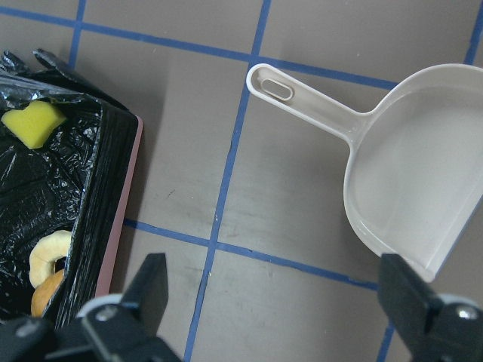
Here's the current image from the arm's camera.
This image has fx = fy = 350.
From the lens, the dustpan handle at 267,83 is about 0.406m away.
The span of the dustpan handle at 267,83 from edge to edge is 0.034m.
